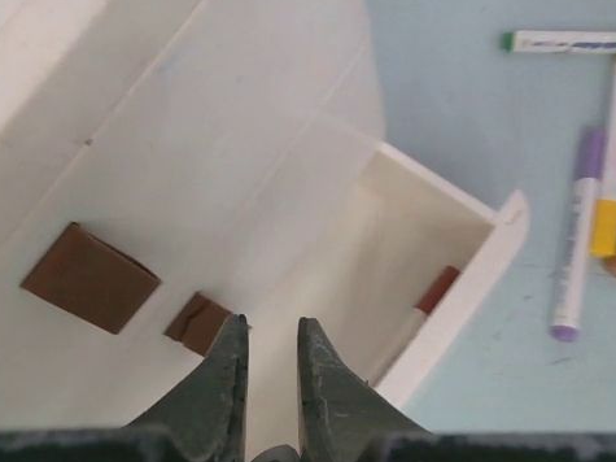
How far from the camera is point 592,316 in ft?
0.994

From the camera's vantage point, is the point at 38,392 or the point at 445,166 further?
the point at 445,166

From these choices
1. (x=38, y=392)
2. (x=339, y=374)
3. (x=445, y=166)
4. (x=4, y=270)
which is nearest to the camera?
(x=339, y=374)

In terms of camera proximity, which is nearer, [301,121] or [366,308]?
[301,121]

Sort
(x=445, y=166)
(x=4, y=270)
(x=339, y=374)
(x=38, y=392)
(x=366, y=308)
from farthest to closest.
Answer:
1. (x=445, y=166)
2. (x=366, y=308)
3. (x=38, y=392)
4. (x=4, y=270)
5. (x=339, y=374)

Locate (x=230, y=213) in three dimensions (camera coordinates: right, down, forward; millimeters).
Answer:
(-27, -6, 193)

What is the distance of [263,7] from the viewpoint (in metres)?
0.151

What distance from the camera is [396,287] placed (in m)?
0.325

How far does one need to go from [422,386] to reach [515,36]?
0.221 metres

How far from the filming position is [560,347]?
0.301 m

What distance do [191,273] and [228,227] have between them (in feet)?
0.069

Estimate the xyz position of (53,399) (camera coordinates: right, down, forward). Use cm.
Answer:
(-8.0, 5.3, 16.8)

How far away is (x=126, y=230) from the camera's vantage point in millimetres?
152

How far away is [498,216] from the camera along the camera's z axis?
10.01 inches

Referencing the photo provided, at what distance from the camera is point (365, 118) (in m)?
0.247

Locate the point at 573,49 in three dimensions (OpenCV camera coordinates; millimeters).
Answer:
(161, -109, 350)

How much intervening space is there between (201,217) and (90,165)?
0.178ft

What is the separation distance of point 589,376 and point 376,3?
27.6cm

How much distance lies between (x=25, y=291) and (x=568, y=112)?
12.55 inches

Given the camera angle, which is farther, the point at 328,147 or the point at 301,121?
the point at 328,147

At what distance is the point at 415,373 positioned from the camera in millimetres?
242

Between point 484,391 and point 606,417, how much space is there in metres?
0.060

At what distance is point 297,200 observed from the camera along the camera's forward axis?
0.767 feet
